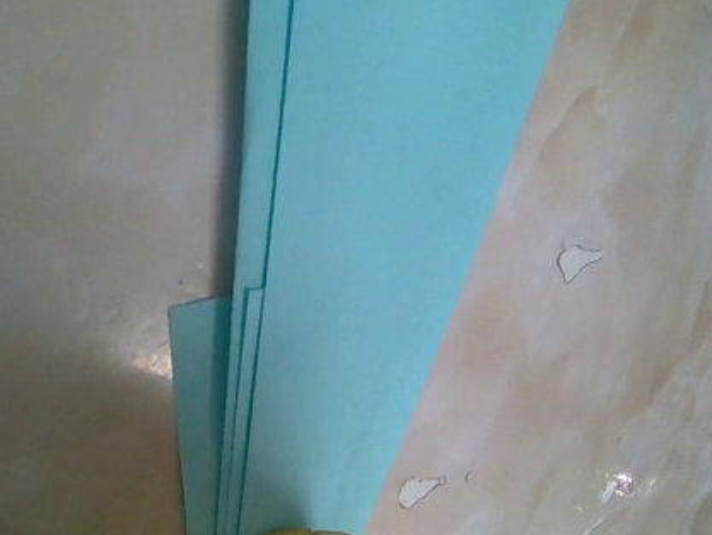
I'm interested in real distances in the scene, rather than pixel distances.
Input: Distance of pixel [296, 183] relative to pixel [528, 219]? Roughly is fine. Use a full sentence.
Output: Pixel [296, 183] lies at a distance from pixel [528, 219] of about 5 centimetres.
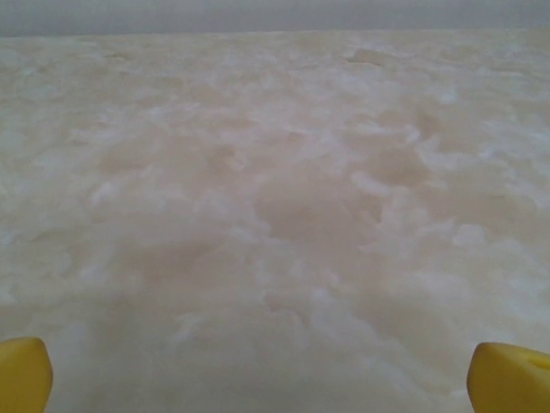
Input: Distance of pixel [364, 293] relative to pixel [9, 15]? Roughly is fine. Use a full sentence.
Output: Pixel [364, 293] lies at a distance from pixel [9, 15] of about 42 centimetres.
